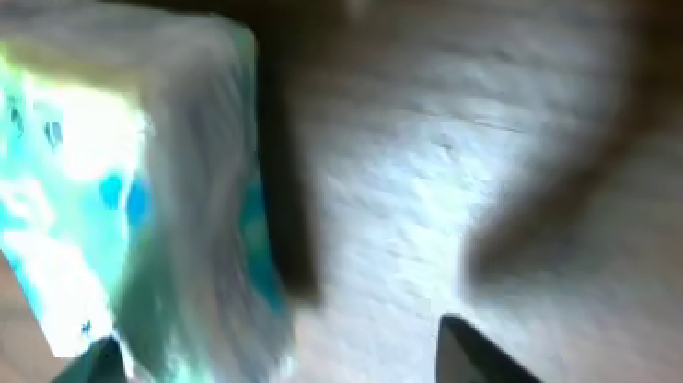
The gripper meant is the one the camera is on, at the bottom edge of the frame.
In the photo, the teal packet at (87,94) is found to the left of the gripper.
In the gripper frame, the vertical correction needed to align with the teal packet at (87,94) is 5 cm up.
